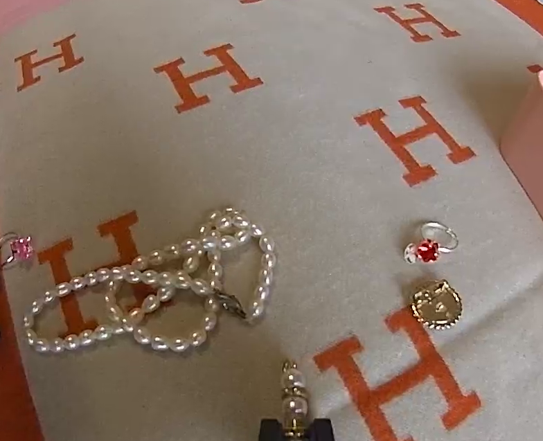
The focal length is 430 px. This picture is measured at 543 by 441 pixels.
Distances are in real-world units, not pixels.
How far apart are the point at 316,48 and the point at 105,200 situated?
0.141 meters

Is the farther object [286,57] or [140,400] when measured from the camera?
[286,57]

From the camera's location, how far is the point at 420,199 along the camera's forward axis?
0.168m

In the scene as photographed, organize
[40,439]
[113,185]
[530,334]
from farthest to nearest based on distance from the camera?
[113,185], [530,334], [40,439]

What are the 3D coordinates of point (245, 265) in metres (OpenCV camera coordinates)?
(-0.009, 0.016, 0.150)

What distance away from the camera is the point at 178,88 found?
207mm

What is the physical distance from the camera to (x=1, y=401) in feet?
0.400

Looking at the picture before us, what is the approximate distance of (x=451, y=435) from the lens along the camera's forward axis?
4.59 inches

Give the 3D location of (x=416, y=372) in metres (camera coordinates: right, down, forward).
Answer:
(0.049, 0.049, 0.129)

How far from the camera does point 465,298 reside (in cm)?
14.4

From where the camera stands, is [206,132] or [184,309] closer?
[184,309]

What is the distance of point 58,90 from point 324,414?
0.712ft

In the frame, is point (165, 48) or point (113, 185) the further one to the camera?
point (165, 48)

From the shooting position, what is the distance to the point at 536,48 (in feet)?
0.836

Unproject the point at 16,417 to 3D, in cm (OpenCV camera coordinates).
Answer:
(-9.3, 6.3, 11.9)

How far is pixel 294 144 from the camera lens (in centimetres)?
18.4

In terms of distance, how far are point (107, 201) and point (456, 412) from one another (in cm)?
15.6

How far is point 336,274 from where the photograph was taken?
149mm

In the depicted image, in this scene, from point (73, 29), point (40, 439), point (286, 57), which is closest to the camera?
point (40, 439)

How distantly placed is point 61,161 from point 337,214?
129mm

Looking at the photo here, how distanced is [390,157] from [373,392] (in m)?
0.102

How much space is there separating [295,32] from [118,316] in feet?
0.614

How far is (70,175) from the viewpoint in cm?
17.7
